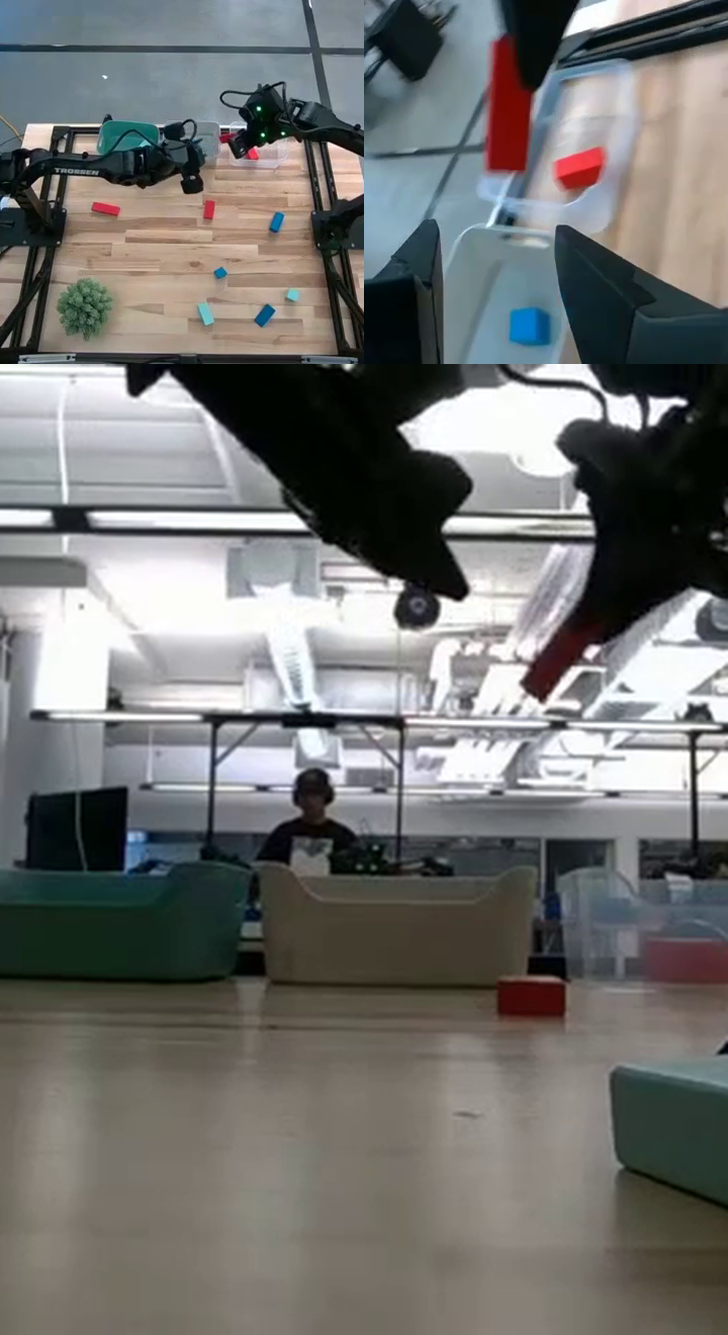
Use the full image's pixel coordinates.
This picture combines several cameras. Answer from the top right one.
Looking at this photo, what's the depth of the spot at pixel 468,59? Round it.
288cm.

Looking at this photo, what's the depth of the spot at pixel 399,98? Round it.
320cm.

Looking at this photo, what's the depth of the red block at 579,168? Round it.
39cm.

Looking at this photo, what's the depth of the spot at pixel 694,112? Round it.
41cm.

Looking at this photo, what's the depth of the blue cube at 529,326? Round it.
31cm.

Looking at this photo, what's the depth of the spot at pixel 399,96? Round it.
322cm.

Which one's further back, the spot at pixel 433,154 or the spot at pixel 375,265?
The spot at pixel 433,154.

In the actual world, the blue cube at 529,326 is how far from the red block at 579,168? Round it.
18cm.

